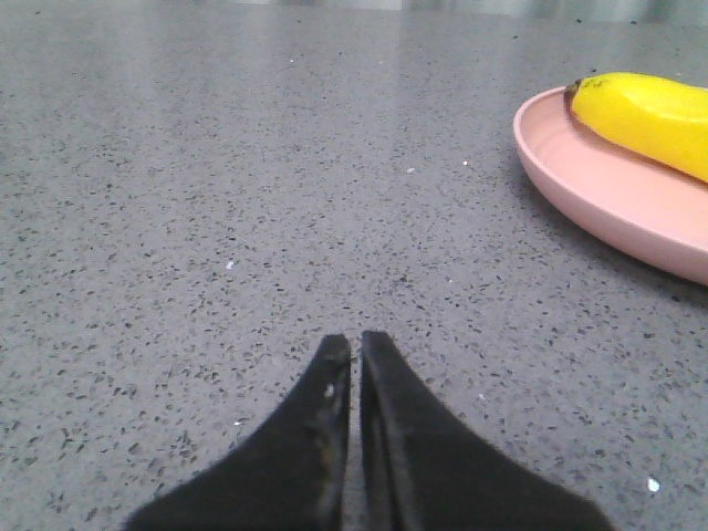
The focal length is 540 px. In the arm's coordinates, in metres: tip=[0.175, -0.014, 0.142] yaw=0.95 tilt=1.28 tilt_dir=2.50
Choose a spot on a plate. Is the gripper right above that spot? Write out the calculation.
Plate: pixel (597, 188)
Where the gripper would land: (339, 498)
Offset right in the image ≈ 0.128 m
Offset up in the image ≈ 0.164 m
Image right, in the arm's axes = (cos(yaw), sin(yaw)) = (cos(0.95), sin(0.95)) = (0.582, 0.813)
Image up, in the arm's axes = (-sin(yaw), cos(yaw)) = (-0.813, 0.582)
Move = offset right * image right + offset up * image up = 0.128 * (0.582, 0.813) + 0.164 * (-0.813, 0.582) = (-0.059, 0.200) m
New position = tip + move = (0.175, -0.014) + (-0.059, 0.200) = (0.116, 0.186) m
Length of the move = sqrt((-0.059)^2 + 0.200^2) = 0.209 m
Lined up (within 0.02 m)? 0.209 >= 0.02, so no
